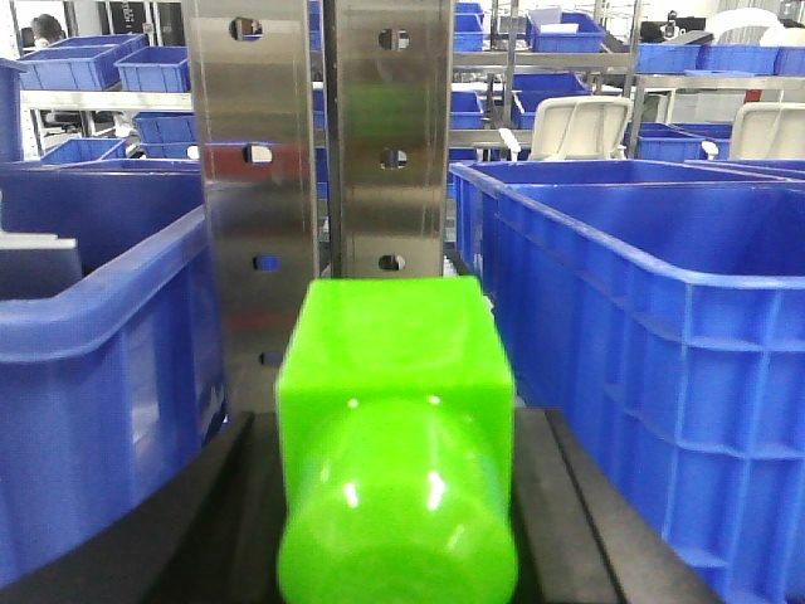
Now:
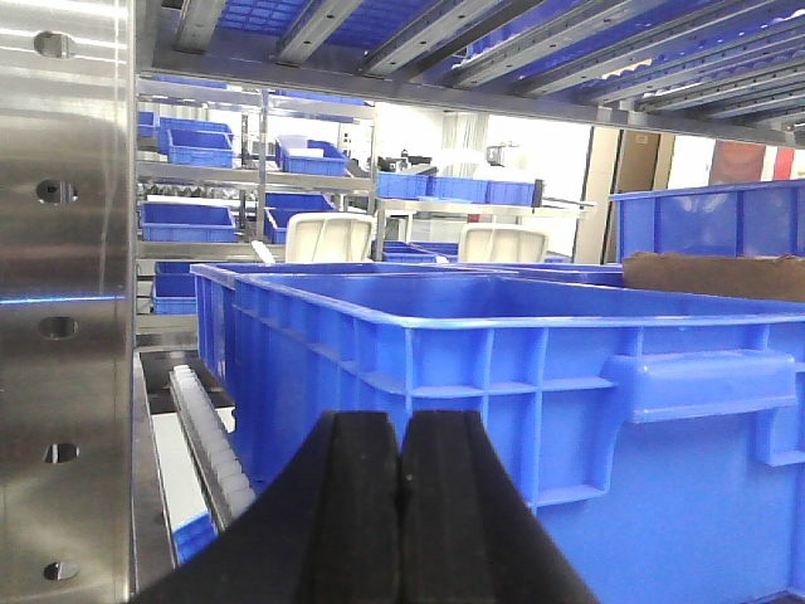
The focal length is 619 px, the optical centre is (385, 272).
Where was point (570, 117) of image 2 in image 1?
out of view
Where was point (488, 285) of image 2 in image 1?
[771, 198]
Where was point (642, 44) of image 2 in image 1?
out of view
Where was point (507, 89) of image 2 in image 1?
out of view
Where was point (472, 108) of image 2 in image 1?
out of view
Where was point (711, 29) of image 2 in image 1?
out of view
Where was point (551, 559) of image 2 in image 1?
on the gripper
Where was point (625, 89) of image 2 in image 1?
out of view
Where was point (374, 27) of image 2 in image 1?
out of view
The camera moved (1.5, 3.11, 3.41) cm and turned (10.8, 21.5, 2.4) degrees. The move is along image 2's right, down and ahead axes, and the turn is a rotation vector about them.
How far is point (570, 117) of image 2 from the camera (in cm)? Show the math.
In image 1: out of view, so can't triangulate
Depth ≈ 122.3 cm
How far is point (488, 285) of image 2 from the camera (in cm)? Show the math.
In image 1: (771, 198)
Lens distortion: small
Without the rotation = (771, 198) rotated by (-10.8, -21.5, -2.4) degrees = (497, 309)
Shift in y = 309 − 285 = 24 px
Pixels from centre = 309 − 272 = 37 px
Depth = (focal length × move down − pixels from centre × move ahead) / shift = (619 × 3.11 − 37 × 3.41) / 24 = (1925.09 − 126.17) / 24 = 1798.92 / 24 = 75.0 cm
